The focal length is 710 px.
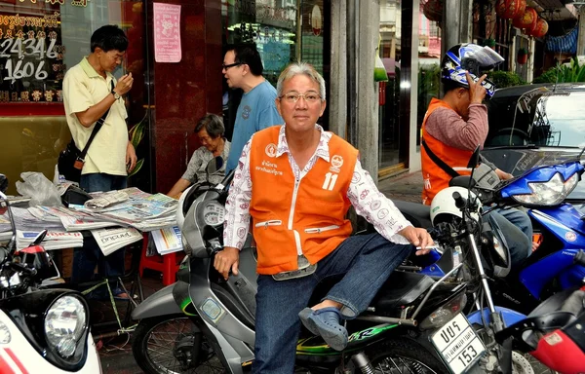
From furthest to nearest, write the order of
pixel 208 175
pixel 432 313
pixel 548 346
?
pixel 208 175 > pixel 432 313 > pixel 548 346

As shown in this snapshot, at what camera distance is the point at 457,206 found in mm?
2975

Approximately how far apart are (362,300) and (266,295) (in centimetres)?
50

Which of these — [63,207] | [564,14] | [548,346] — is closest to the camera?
[548,346]

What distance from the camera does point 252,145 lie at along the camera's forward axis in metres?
3.29

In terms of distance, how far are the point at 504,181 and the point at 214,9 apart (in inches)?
179

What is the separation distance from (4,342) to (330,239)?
4.80 feet

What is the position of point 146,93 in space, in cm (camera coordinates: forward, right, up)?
(679, -140, 89)

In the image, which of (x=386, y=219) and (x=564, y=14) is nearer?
(x=386, y=219)

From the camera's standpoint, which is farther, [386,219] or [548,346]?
[386,219]

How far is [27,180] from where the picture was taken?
4.70 meters

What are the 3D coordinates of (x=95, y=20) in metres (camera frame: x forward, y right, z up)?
(6.40, -1.78, 1.50)

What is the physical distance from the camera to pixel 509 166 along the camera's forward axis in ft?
18.5

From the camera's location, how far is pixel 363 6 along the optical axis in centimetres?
655

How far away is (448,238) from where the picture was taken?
302 centimetres

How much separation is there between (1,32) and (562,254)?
464 cm

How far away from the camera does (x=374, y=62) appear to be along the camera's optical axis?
6781 mm

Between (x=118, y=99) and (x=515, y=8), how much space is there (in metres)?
10.5

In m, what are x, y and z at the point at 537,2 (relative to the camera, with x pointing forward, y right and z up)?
(20.05, 6.93, 5.22)

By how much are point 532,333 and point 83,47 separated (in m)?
4.99

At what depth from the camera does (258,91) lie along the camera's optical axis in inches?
185

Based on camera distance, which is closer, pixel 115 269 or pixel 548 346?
pixel 548 346

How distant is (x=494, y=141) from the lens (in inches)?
244
